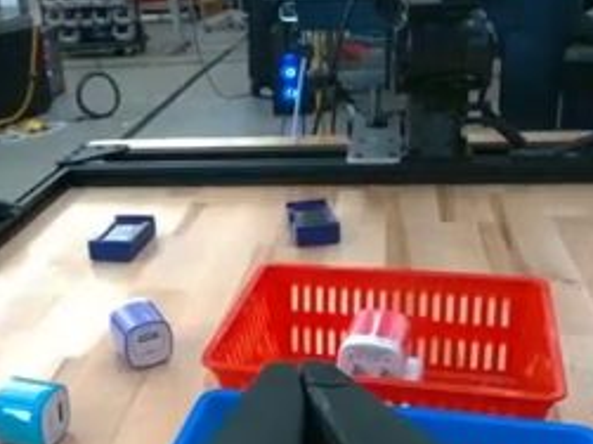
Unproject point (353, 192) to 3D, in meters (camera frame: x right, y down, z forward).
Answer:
(0.050, -0.026, 0.710)

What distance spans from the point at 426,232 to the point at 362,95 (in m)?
0.210

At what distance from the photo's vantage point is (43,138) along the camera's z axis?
402.3 centimetres

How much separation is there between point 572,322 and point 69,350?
30.8 centimetres

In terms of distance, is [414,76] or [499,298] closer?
[499,298]

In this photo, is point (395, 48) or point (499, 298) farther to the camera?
point (395, 48)

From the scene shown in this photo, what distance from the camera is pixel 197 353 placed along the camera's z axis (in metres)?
0.454

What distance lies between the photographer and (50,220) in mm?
673

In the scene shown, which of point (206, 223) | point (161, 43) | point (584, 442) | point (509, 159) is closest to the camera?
point (584, 442)

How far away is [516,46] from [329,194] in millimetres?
417

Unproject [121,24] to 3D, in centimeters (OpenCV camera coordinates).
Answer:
(-112.0, -125.4, 484.8)

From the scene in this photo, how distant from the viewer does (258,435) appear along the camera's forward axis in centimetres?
7.8

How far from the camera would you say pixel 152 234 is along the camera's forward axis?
2.051 feet

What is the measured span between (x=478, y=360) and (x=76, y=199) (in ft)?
1.466

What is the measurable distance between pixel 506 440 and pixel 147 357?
0.222 m

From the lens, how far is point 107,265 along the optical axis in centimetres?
57.5

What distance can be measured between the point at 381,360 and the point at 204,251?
0.896ft

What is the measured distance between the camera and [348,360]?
35.6cm

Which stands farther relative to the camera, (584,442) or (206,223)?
(206,223)

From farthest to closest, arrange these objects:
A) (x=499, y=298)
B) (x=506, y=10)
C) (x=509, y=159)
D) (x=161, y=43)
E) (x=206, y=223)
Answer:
(x=161, y=43) → (x=506, y=10) → (x=509, y=159) → (x=206, y=223) → (x=499, y=298)

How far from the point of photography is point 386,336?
35.7cm

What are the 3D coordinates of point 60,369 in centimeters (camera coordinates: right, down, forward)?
(-14.0, 8.7, 44.0)

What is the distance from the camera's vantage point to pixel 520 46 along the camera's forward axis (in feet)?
3.232
